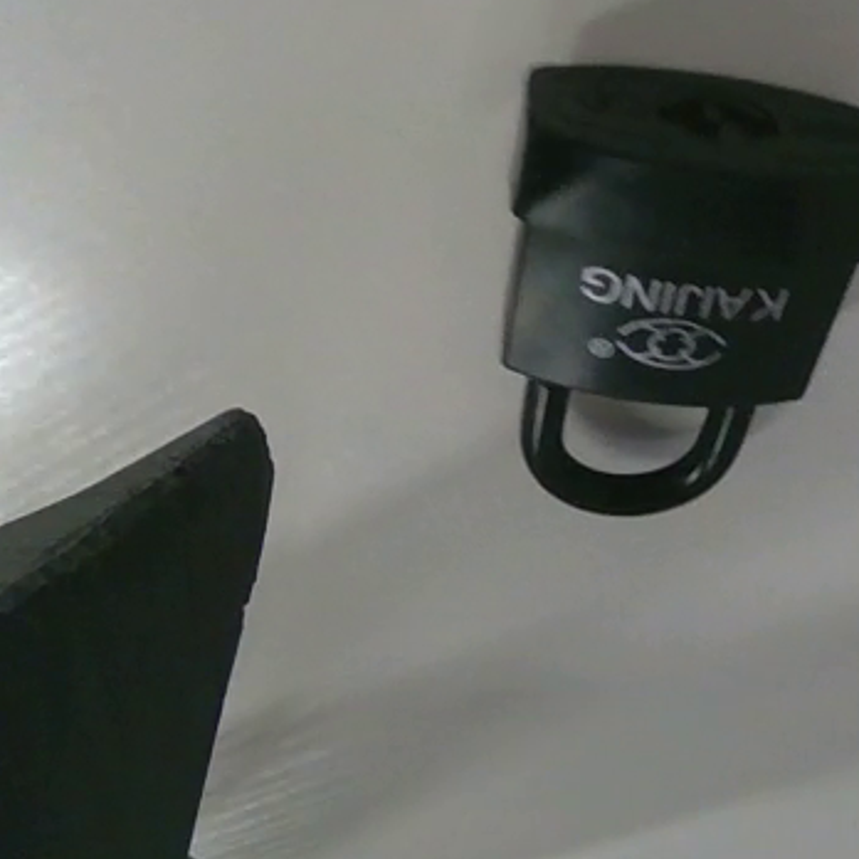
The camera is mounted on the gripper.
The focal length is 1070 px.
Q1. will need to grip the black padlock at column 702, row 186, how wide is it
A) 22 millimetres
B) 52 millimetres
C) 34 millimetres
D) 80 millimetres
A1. B)

